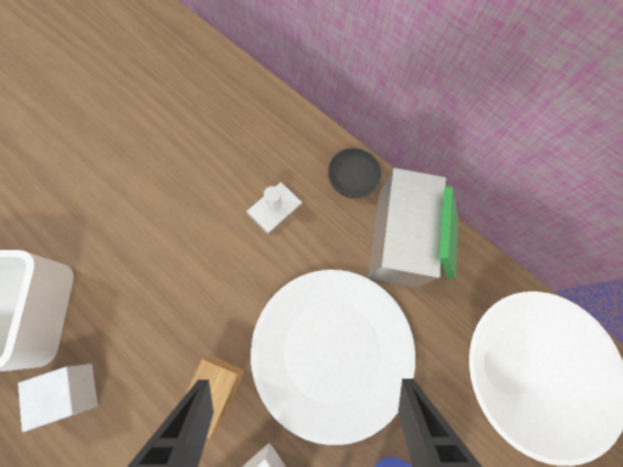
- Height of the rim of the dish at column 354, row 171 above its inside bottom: 0.5 inches
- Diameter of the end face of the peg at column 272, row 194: 0.8 inches
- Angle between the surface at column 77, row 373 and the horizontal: 90 deg
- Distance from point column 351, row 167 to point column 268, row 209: 5.4 inches
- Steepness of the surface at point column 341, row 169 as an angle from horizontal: 0 deg
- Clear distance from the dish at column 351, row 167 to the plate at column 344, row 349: 4.2 inches
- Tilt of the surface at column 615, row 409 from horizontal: 55 deg
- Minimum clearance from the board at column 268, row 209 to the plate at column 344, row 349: 2.9 inches
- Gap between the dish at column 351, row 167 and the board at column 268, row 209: 1.9 inches
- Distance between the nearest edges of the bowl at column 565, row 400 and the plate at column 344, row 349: 2.5 inches
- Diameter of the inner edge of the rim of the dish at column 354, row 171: 2.9 inches
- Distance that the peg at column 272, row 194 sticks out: 1.3 inches
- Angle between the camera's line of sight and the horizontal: 72 deg
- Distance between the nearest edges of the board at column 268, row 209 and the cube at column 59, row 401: 10.2 inches
